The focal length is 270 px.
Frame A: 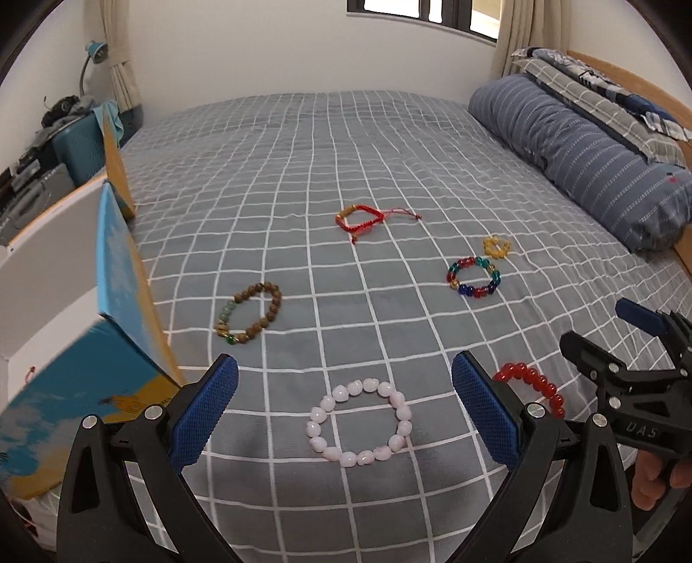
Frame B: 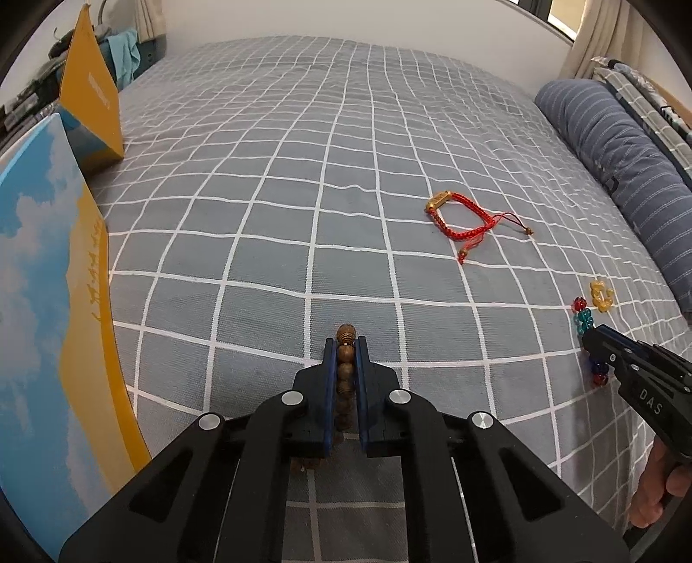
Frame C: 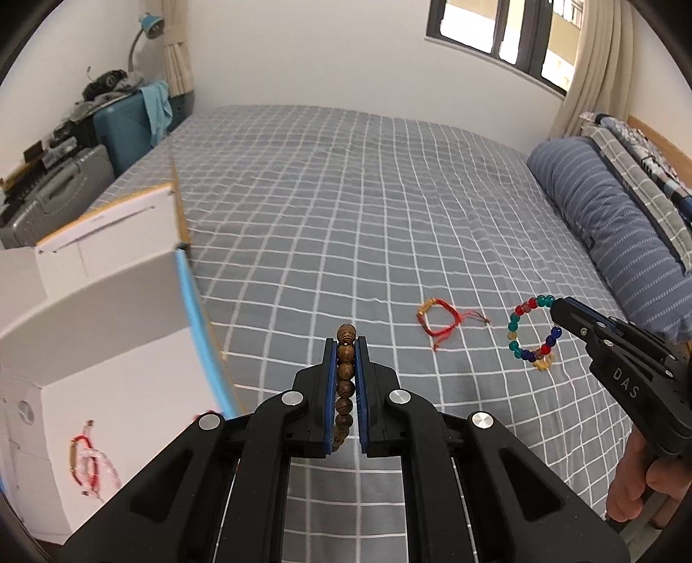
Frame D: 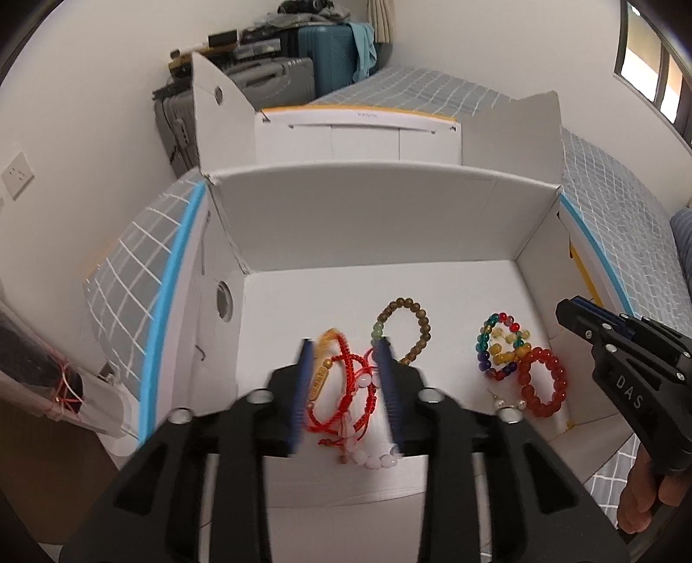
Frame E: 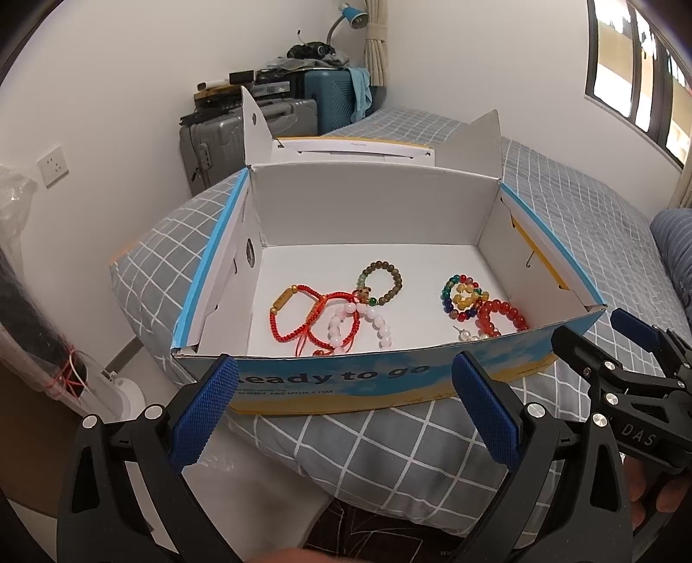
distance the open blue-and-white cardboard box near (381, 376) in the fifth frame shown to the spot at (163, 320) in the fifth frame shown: 0.285 m
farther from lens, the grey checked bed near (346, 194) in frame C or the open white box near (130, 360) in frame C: the grey checked bed
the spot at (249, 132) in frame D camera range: 0.303 m
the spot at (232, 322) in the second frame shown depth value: 0.129 m
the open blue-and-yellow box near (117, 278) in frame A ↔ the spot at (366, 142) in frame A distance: 0.630 m
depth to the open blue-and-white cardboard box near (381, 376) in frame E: 0.153 m
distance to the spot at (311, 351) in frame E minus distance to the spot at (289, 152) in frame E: -0.226 m
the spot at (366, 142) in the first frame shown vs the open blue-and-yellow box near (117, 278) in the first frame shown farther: the spot at (366, 142) in the first frame shown
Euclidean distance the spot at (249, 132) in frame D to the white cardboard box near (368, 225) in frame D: 0.229 m
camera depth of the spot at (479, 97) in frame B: 0.561 m
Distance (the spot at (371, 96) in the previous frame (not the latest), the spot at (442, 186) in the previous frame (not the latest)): 0.688 m
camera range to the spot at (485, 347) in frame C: 0.317 m
